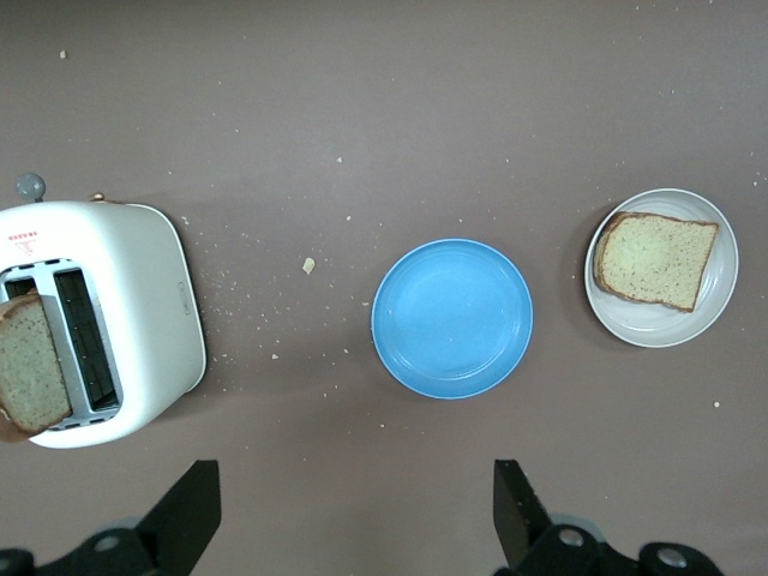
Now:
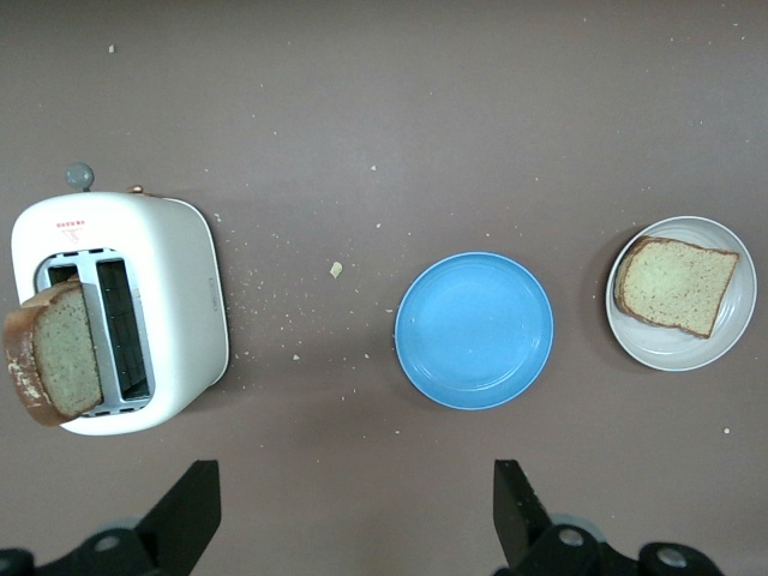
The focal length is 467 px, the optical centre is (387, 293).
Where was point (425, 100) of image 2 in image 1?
[387, 87]
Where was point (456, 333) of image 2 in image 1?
[435, 322]
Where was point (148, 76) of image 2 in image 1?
[103, 80]
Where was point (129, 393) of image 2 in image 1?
[100, 403]
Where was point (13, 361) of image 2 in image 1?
out of view
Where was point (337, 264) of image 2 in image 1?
[310, 260]
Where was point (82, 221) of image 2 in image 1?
[34, 232]
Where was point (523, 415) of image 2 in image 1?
[509, 401]
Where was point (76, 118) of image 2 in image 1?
[32, 127]
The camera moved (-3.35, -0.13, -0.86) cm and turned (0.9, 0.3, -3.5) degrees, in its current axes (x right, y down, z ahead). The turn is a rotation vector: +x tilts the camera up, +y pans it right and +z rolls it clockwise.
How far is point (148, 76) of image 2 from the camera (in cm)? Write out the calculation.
In image 1: (103, 80)
Lens distortion: small
Without the rotation = (103, 80) rotated by (-0.9, -0.3, 3.5) degrees = (115, 71)
Shift in x = 115 - 148 = -33 px
Pixels from centre = 115 - 387 = -272 px
Depth = (focal length * move right - pixels from centre * move ahead) / shift = (467 * (-3.35) - (-272) * (-0.86)) / (-33) = (-1564.45 - 233.92) / (-33) = -1798.37 / (-33) = 54.5 cm
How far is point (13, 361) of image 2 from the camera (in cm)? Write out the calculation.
In image 1: out of view, so can't triangulate
Depth: about 33.8 cm
